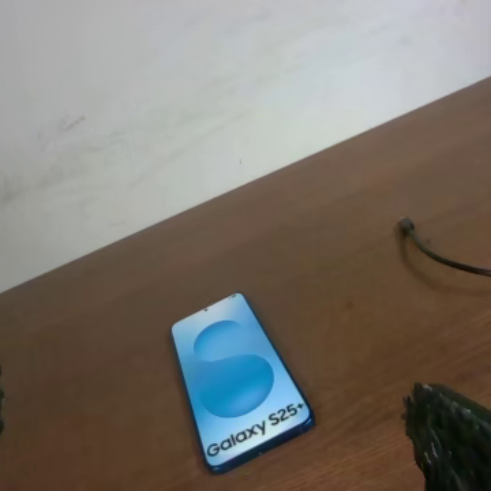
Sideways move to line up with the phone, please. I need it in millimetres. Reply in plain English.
Probably 24 mm right.
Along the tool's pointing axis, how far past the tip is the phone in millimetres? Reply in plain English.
About 154 mm along the axis.
